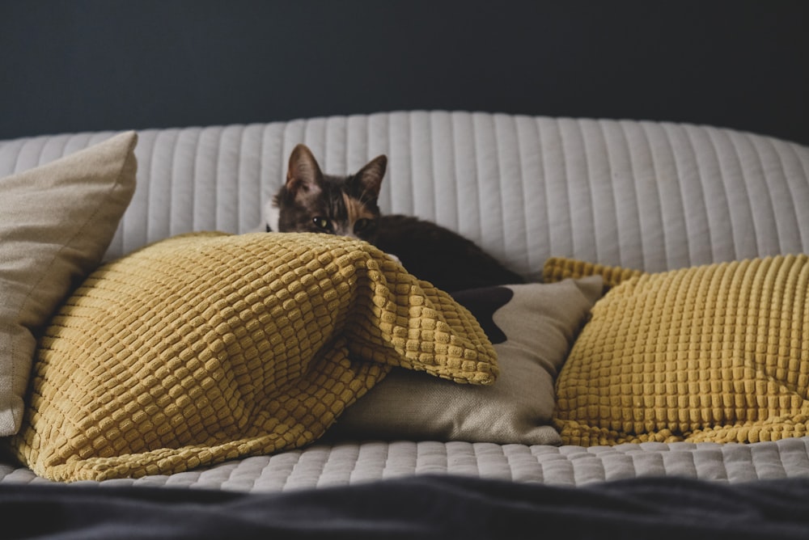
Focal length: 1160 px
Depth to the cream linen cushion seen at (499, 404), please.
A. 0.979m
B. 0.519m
A
